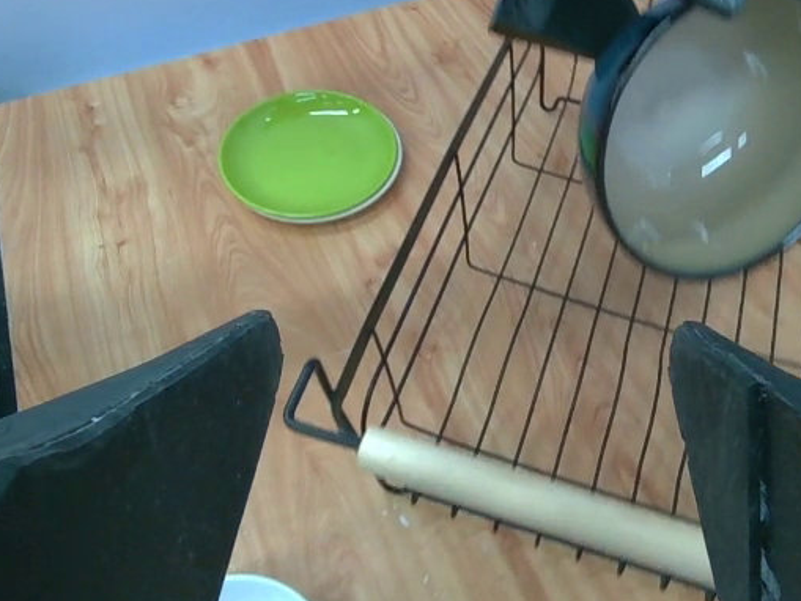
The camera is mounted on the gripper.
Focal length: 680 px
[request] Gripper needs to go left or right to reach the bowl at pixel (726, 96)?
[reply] That's right.
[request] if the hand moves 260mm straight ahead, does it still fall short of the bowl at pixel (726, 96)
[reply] No
